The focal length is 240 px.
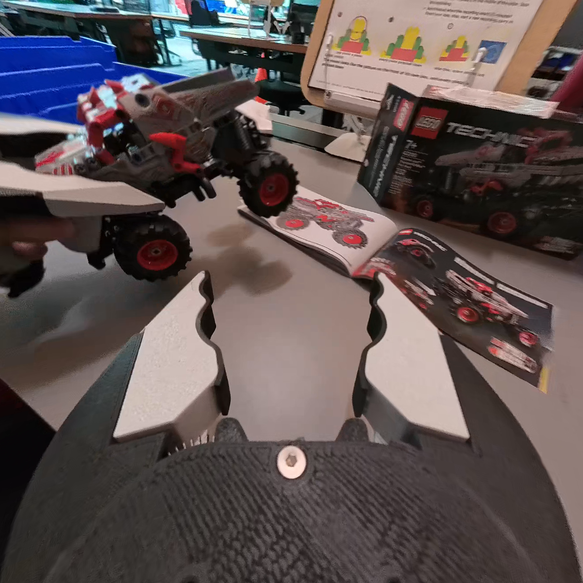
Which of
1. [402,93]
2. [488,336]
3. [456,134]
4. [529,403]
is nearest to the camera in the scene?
[529,403]

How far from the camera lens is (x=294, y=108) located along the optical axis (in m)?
2.12

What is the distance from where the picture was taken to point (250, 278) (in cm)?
27.1

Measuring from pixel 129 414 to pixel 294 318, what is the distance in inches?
7.22

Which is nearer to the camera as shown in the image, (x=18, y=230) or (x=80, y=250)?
(x=18, y=230)

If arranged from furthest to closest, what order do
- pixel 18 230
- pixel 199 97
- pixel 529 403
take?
pixel 529 403, pixel 199 97, pixel 18 230

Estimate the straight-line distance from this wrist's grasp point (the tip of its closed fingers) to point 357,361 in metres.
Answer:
0.11

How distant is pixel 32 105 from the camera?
16.12 inches

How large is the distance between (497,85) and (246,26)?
4745 millimetres

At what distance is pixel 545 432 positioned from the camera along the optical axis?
0.607 ft

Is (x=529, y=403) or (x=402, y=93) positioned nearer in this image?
(x=529, y=403)

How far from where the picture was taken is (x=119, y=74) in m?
0.51

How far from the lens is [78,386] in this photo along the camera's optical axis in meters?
0.18

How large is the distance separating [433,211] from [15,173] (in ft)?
1.42

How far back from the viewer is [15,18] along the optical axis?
8.216ft

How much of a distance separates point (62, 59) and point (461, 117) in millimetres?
891

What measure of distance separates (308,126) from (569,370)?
2.258 feet

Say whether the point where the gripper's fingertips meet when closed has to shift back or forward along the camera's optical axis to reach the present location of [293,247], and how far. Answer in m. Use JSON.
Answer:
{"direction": "forward", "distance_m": 0.159}

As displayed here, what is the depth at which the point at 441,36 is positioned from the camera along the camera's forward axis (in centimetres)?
35.4

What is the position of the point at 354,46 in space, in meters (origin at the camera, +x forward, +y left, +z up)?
(0.402, -0.103, 0.402)

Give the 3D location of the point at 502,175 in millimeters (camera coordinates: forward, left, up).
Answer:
(298, -258, 142)

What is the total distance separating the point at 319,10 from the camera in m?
0.41

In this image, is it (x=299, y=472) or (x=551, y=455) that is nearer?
(x=299, y=472)

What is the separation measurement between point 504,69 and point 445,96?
0.14m

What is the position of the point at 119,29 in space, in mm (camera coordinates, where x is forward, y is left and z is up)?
(2482, 1742, 2654)

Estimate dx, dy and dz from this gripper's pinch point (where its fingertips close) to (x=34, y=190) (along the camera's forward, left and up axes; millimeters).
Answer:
(-14, 145, 43)

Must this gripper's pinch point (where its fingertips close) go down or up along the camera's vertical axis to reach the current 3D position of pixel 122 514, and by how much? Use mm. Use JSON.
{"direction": "down", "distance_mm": 53}
